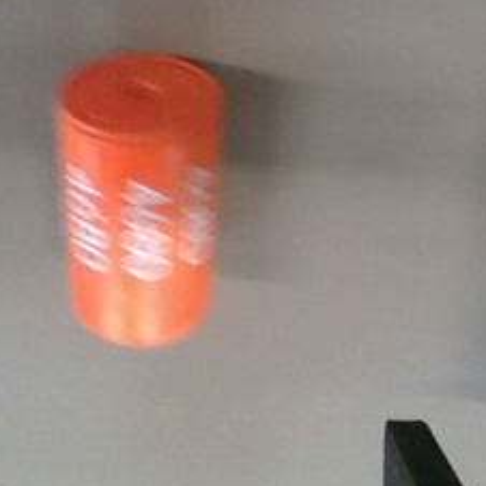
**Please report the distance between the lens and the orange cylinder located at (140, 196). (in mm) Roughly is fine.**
230

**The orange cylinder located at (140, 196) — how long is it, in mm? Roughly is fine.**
91

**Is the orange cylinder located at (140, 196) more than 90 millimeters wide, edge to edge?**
no

